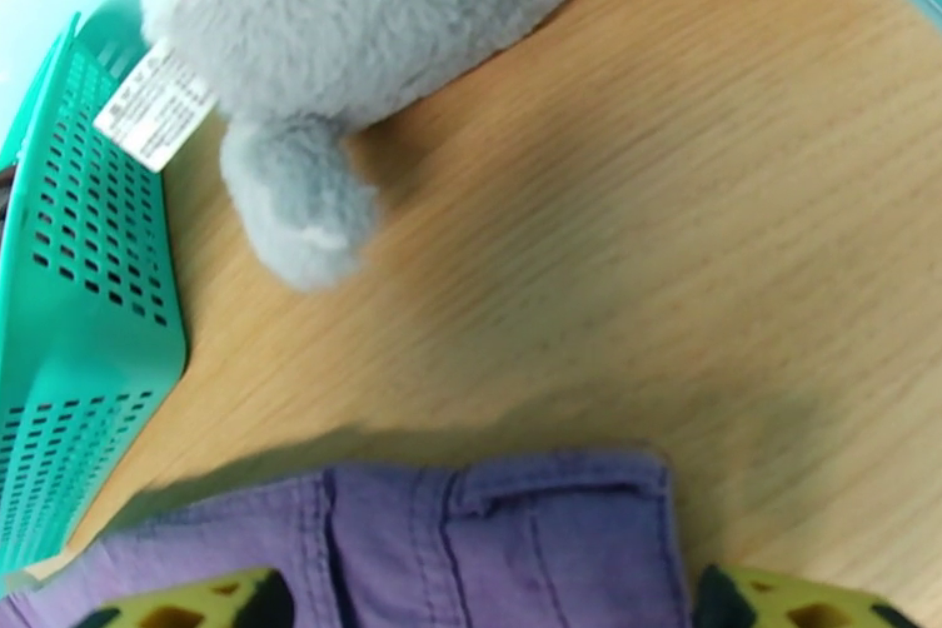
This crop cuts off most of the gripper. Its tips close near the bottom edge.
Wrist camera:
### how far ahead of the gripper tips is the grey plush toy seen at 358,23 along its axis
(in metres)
Approx. 0.063 m

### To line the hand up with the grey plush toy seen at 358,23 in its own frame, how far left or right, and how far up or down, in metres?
Left: 0.033 m, up: 0.103 m

